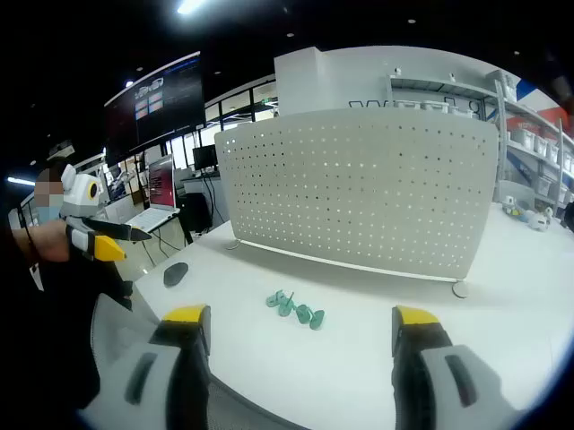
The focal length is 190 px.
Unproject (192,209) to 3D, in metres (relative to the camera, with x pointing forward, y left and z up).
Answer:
(2.436, 1.535, 0.152)

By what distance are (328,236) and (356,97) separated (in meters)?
2.676

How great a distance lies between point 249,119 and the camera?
383.9 centimetres

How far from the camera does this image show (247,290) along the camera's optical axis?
41.8cm

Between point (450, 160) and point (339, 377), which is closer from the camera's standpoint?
point (339, 377)

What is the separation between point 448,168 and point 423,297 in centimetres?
27.0

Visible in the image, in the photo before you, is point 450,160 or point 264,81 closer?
point 450,160

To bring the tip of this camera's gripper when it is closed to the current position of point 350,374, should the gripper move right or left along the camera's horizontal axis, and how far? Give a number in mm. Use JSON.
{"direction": "right", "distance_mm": 69}

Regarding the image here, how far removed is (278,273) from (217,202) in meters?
2.359

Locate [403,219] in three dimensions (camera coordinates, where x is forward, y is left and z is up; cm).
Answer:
(34.6, -21.3, 0.0)

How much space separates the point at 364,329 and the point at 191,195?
8.972ft

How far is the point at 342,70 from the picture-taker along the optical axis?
2121 millimetres

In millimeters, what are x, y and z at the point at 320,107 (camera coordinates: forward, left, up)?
(2390, -319, 1635)

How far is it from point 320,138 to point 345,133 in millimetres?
53

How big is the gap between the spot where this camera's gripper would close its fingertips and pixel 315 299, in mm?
276

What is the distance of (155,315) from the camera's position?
0.328 metres

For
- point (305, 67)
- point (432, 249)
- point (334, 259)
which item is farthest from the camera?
point (305, 67)

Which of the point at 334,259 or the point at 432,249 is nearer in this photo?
the point at 432,249

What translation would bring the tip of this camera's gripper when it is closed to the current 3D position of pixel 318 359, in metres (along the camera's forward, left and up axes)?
(0.121, -0.022, -0.175)

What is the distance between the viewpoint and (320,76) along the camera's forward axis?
217.1 cm

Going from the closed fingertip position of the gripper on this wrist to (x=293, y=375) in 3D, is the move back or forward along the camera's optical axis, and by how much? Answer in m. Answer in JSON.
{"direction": "forward", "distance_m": 0.096}

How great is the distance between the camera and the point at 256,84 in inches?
130.52

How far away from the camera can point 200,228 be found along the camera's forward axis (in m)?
2.546

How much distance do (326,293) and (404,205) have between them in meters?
0.245

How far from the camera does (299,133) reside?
374 millimetres

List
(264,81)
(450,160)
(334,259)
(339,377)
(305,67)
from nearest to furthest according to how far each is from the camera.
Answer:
(339,377)
(450,160)
(334,259)
(305,67)
(264,81)

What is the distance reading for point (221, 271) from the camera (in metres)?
0.492
